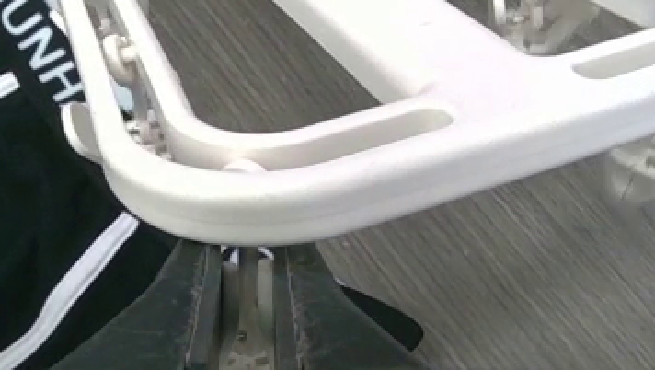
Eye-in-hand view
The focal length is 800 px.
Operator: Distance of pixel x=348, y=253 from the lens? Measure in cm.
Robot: It's about 31 cm away.
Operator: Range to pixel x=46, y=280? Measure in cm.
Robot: About 31 cm from the camera.
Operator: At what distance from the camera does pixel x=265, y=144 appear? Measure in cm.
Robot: Pixel x=265, y=144 sits about 13 cm away.
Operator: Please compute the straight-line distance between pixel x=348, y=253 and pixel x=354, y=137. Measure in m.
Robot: approx 0.18 m
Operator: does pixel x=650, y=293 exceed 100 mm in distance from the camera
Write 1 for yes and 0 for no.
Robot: 1
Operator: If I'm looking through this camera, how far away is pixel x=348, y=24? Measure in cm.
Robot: That's 16 cm.
